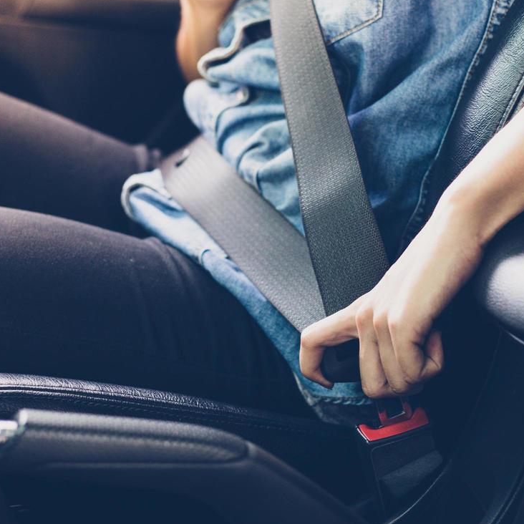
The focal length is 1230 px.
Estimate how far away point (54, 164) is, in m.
1.033
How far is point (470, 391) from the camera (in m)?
0.846
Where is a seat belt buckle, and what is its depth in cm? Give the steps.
Position in the image: (399, 452)
Edge pixels: (392, 510), (403, 399)
Size in the image = sqrt((403 - 392)^2 + (510 - 399)^2) = 112 px
Physical size: about 7.5 cm
Distance from the camera = focal length * physical size / size in the image = 1230 * 7.5 / 112 = 82.4 cm
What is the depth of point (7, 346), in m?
0.826
